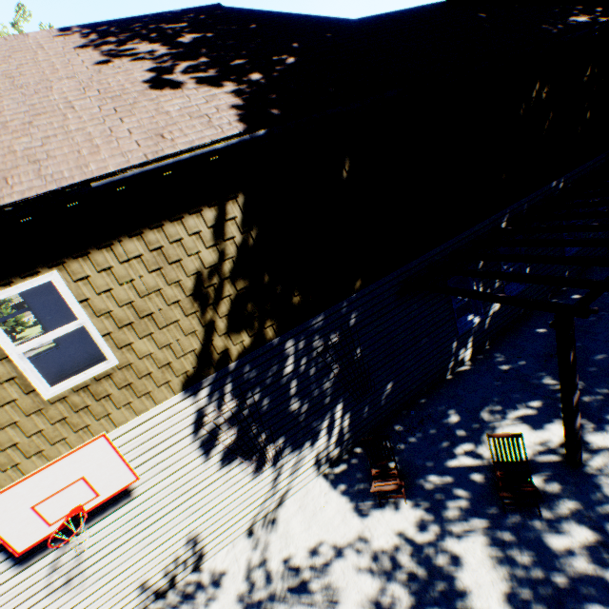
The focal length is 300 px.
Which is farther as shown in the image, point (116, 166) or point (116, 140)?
point (116, 140)

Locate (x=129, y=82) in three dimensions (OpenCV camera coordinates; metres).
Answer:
(-3.32, -4.22, 5.79)

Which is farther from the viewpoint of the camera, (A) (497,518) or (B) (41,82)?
(B) (41,82)

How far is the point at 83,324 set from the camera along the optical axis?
4516mm

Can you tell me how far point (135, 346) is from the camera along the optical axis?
4867 mm

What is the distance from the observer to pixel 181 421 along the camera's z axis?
5.39 meters

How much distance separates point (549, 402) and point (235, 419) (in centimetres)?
664

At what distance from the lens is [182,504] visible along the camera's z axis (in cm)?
567

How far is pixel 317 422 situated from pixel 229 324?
302cm

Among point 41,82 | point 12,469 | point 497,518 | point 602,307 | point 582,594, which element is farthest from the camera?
point 602,307

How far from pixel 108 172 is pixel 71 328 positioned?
2293mm

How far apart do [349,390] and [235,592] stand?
4.17 metres

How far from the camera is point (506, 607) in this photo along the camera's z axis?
4.10 metres

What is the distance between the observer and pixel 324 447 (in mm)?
6902

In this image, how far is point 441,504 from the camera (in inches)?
217

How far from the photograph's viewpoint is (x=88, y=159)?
430 centimetres

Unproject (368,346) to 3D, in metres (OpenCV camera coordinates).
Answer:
(1.46, 0.96, 6.93)

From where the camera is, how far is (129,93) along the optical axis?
217 inches

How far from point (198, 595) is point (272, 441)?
9.58 ft

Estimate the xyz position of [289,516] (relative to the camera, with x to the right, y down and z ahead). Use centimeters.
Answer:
(-31, 441, 634)

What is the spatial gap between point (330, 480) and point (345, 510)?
784 millimetres

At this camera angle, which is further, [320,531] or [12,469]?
[320,531]

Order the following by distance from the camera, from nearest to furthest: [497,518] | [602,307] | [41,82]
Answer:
[497,518]
[41,82]
[602,307]
